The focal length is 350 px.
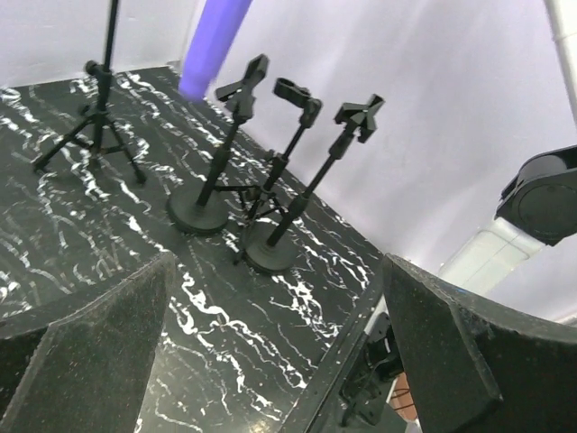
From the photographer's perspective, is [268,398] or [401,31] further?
[401,31]

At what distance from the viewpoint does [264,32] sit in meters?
0.754

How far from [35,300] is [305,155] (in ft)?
1.915

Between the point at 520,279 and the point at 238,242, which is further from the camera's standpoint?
the point at 520,279

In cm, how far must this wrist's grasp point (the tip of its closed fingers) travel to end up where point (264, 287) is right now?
44.9

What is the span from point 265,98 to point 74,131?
0.417 meters

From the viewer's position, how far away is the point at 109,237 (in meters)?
0.518

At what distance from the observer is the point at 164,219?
0.582 metres

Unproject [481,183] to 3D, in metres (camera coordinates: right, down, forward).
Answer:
(0.371, -0.067, 0.651)

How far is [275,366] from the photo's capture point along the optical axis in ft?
1.668

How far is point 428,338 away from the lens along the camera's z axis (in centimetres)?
10.6

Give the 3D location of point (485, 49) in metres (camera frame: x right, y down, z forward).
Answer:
(0.327, -0.273, 0.560)

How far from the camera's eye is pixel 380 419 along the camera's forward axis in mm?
529

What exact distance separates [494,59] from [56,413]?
2.263 ft

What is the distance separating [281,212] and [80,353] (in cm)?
59.8

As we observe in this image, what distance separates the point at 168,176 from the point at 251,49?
360 mm

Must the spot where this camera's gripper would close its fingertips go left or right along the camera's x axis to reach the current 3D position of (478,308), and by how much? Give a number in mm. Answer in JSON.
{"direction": "right", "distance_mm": 52}

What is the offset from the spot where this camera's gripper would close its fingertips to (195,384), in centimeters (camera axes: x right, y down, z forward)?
(-10.8, 19.1, 29.6)

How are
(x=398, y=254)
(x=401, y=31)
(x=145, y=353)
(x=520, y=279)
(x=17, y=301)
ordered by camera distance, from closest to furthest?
(x=145, y=353) < (x=17, y=301) < (x=401, y=31) < (x=520, y=279) < (x=398, y=254)

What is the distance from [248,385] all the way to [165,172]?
1.290 feet

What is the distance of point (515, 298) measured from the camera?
70.8 centimetres

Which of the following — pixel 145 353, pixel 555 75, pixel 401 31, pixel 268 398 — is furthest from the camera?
pixel 401 31

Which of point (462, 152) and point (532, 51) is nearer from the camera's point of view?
point (532, 51)

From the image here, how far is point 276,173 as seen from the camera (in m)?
0.566

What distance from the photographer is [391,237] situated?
2.599 ft

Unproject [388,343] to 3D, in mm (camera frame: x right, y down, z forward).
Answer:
(166, 194, 551)

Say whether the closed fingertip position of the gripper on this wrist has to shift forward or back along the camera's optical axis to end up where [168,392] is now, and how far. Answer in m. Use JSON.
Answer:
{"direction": "forward", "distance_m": 0.276}
